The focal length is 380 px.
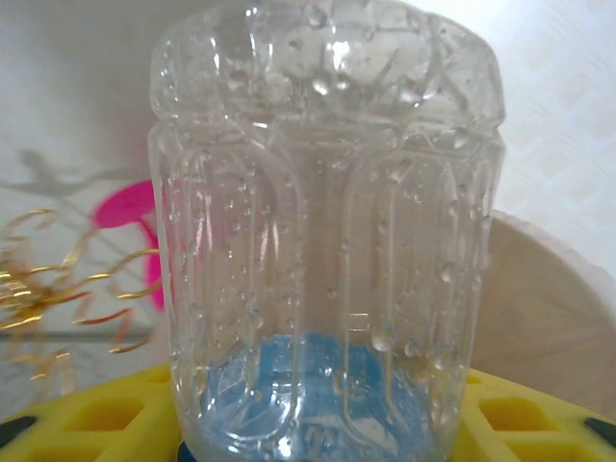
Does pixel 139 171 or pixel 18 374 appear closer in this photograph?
pixel 139 171

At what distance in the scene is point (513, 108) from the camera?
1.036ft

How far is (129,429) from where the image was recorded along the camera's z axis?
2.48 inches

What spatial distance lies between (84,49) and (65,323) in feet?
1.70

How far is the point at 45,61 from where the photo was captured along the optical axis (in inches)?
13.06

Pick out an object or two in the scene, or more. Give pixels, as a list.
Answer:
- clear bottle (327, 242)

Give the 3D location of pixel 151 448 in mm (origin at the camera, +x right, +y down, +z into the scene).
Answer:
(-28, 38, 67)

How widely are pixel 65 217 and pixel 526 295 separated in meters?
0.50

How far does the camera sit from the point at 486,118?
31.0cm

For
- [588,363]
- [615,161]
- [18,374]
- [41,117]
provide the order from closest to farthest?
[588,363] → [615,161] → [41,117] → [18,374]

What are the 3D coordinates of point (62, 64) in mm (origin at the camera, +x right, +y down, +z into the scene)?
(-218, -150, 332)

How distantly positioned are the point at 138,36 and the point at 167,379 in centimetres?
31.9

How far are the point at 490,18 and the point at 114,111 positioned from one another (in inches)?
13.05

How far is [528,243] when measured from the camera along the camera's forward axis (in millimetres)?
243

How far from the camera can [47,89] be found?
350mm

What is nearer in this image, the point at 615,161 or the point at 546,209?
the point at 615,161

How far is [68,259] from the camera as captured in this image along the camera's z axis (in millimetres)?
530

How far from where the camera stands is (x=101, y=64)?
1.078 feet
